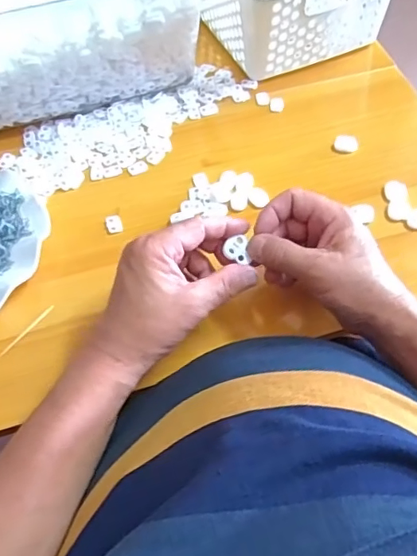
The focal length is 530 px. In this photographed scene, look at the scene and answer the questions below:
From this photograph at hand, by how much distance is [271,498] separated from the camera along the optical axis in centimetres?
24.3

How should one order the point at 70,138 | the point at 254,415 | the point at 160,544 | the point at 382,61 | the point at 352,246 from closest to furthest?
1. the point at 160,544
2. the point at 254,415
3. the point at 352,246
4. the point at 70,138
5. the point at 382,61

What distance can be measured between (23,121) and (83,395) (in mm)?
344

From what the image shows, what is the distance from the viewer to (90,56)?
20.19 inches

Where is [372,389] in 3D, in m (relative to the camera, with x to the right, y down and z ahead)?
(0.100, 0.067, 0.319)

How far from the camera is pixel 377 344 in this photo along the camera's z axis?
0.385m

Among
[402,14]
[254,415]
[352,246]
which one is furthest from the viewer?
[402,14]

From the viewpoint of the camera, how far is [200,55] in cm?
63.3

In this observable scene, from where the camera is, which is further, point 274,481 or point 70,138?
point 70,138

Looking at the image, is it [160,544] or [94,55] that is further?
[94,55]

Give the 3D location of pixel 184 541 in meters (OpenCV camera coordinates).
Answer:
(-0.010, 0.112, 0.230)

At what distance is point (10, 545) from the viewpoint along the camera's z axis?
0.316 meters

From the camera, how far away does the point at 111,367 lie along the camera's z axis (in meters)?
0.353

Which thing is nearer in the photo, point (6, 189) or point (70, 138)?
point (6, 189)

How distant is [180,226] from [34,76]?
0.839 feet

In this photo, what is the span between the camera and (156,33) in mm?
515

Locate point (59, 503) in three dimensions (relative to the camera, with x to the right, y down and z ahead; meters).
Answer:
(-0.092, 0.139, 0.334)

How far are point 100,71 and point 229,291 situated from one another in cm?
29.6

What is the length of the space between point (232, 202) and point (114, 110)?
0.180 metres

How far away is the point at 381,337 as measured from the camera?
380 millimetres

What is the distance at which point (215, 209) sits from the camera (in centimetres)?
49.8

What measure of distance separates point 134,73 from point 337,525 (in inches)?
18.61

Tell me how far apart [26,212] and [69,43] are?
0.167 m
